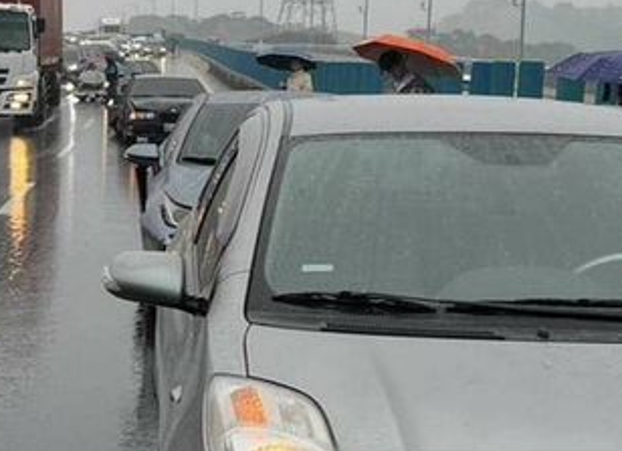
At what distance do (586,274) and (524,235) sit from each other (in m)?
0.21

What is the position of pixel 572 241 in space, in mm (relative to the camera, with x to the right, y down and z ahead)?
(724, 45, 3825)

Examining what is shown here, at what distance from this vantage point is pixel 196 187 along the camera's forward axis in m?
8.74

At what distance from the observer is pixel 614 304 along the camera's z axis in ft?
11.6

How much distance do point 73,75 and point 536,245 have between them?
51.0 meters

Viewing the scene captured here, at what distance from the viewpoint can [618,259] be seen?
3.79m

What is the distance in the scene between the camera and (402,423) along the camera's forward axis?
2.87 m

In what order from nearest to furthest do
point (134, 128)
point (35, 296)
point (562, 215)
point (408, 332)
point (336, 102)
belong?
point (408, 332) → point (562, 215) → point (336, 102) → point (35, 296) → point (134, 128)

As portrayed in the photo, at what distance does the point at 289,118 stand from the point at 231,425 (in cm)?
162

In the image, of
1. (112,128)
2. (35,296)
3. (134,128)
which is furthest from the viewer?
(112,128)

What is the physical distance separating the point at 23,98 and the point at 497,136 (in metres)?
25.1

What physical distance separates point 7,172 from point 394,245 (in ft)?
55.2

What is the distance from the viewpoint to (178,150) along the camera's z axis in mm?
9915

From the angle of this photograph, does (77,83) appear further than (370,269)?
Yes

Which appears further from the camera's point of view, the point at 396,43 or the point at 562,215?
the point at 396,43

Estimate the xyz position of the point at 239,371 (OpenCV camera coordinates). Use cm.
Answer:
(-16, 33, 313)

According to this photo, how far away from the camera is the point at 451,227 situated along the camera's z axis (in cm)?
381

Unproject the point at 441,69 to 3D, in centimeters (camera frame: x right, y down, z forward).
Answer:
(103, -123, 1096)

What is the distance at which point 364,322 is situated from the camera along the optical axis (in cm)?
335

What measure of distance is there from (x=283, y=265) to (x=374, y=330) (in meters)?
0.41

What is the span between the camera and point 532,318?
11.2ft

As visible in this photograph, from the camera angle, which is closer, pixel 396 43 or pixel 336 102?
pixel 336 102

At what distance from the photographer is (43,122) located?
32.7m
